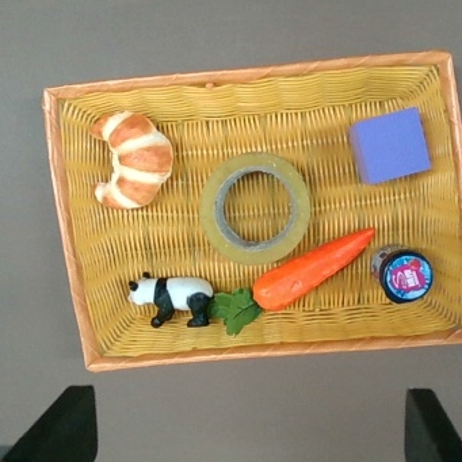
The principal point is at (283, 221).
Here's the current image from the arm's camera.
Prompt: With axes x right, y down, z forward, give the vector in centimeters that goes from the camera to the croissant.
Response: (-14.0, -6.9, 51.7)

Prompt: Give me the position of the tape, taking the gripper's closed fingertip point as the reference, in centimeters along the camera axes (x right, y down, z forward).
Response: (-2.6, -3.1, 36.1)

